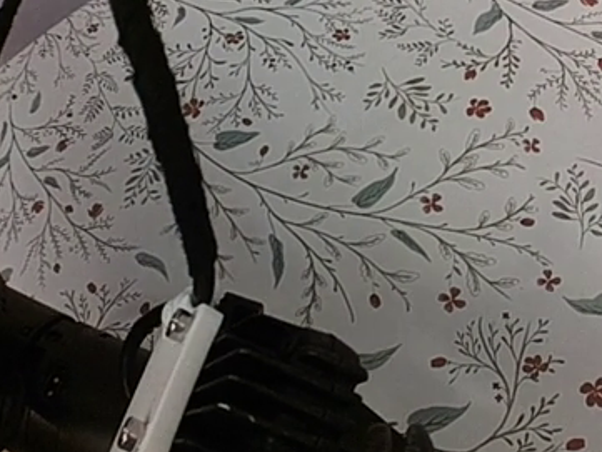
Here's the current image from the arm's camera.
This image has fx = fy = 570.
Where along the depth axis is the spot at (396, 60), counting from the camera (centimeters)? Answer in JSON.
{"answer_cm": 39.5}
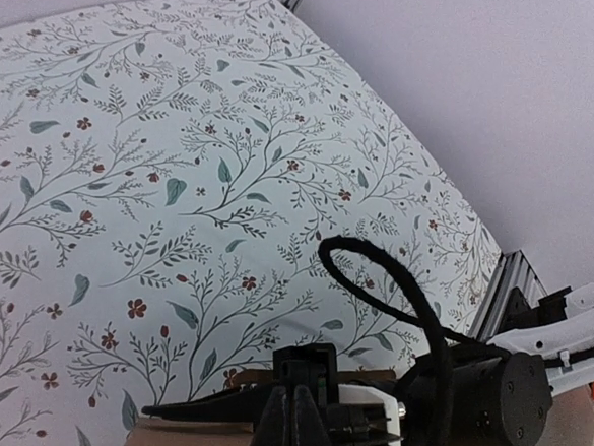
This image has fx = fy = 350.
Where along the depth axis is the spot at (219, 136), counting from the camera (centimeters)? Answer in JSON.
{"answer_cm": 38.0}
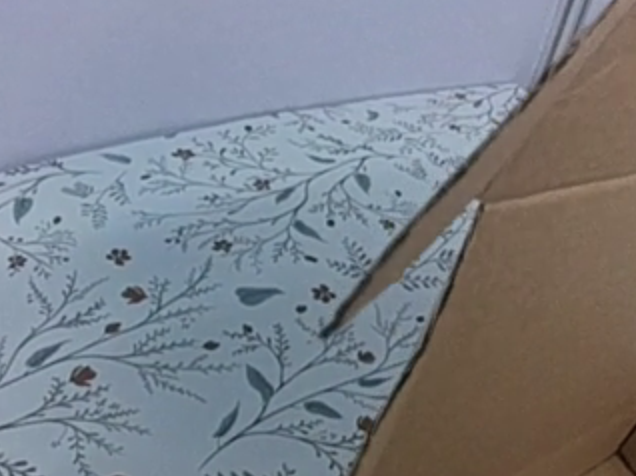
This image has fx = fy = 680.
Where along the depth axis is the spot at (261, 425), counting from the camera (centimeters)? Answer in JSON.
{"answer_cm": 36.6}
